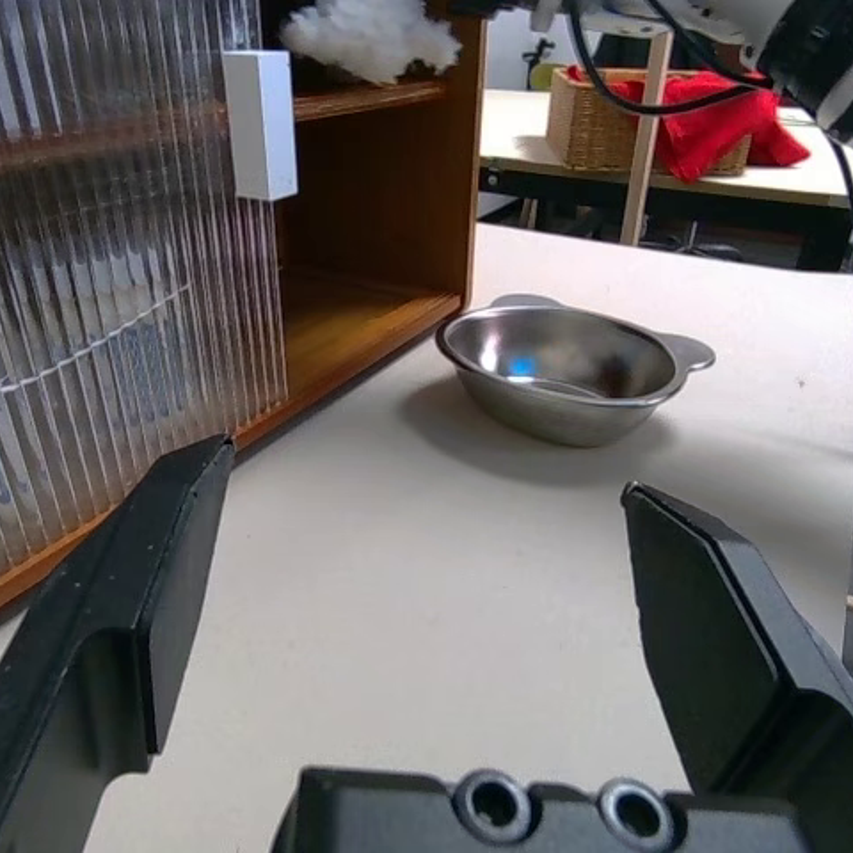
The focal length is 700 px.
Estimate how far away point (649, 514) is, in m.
0.102
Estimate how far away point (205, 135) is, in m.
0.285
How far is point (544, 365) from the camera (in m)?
0.437
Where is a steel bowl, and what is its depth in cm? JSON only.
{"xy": [564, 374], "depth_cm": 43.4}
